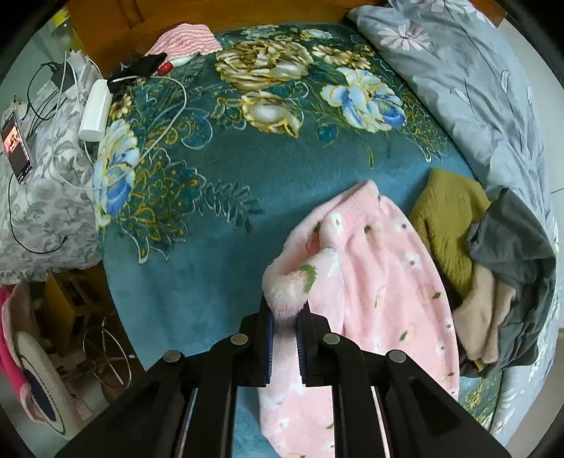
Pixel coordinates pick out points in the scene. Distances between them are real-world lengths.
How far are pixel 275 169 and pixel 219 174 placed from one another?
0.290ft

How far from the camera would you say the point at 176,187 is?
1.007 ft

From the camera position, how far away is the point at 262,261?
302 mm

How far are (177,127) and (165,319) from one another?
0.32 metres

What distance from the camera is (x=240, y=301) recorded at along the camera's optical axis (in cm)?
29.2

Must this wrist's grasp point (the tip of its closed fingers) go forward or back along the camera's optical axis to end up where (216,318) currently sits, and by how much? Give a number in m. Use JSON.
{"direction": "forward", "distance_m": 0.155}

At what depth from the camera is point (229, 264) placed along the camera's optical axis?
29.8 centimetres

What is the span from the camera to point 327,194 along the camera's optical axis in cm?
32.8

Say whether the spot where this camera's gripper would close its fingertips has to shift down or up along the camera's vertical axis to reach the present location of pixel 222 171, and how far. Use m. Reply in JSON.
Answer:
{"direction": "up", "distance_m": 0.139}

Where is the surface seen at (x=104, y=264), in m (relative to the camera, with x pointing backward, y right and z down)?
(-0.281, -0.305, 0.043)

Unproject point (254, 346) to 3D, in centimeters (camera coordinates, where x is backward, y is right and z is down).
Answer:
(-7.9, -1.1, 4.3)

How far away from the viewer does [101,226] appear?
289mm

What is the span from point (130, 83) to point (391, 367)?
25.23 inches

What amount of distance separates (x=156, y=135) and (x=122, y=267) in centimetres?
23.9

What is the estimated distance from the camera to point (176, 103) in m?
0.33

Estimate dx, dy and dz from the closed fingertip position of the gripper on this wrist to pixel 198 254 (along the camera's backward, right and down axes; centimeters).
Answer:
(-16.6, -11.8, -1.2)

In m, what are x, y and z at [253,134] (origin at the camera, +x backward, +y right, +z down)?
(-0.330, -0.046, -0.175)

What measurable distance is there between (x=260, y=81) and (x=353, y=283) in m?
0.41

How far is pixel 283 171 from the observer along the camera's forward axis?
326 mm

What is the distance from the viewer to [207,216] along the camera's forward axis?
30.5 cm

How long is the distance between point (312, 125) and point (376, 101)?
188 millimetres

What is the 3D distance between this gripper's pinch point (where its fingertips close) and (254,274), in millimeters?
172
